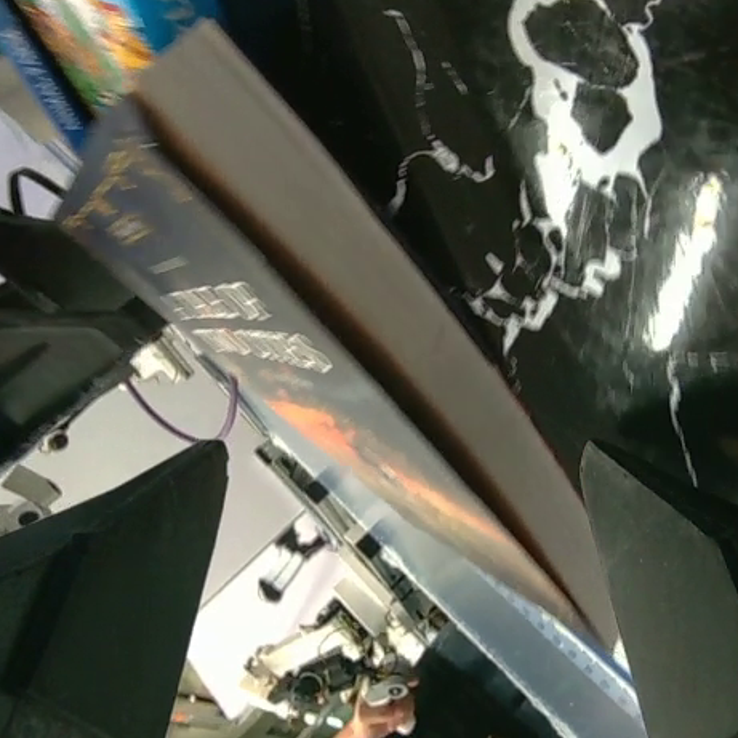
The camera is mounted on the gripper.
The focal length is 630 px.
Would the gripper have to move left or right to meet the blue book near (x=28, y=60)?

left

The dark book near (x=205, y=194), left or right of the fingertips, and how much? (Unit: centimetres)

4 cm left

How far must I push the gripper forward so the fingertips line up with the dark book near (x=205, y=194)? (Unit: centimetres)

3 cm

